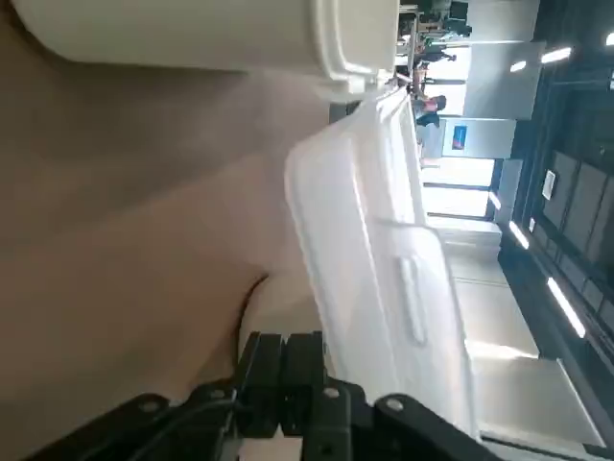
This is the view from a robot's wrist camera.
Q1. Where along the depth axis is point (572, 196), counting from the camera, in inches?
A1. approximately 214.8 inches

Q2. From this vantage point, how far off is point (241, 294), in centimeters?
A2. approximately 31.5 centimeters

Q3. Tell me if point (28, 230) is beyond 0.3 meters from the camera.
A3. no

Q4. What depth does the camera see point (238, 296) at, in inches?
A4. approximately 12.2 inches

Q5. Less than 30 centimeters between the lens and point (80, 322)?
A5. yes

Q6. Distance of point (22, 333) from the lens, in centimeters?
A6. approximately 13.2 centimeters

